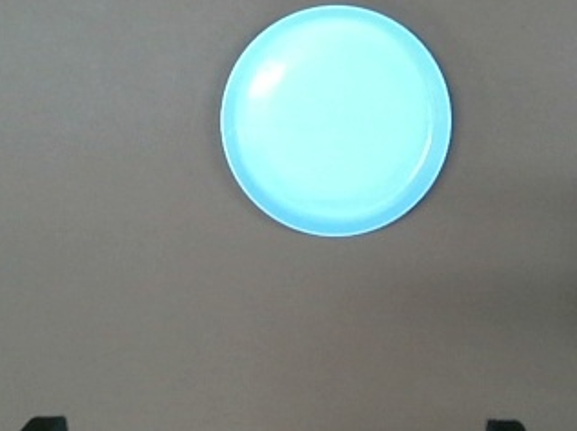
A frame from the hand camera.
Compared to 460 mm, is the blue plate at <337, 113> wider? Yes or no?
no
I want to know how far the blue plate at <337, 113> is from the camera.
It's about 0.58 m away.
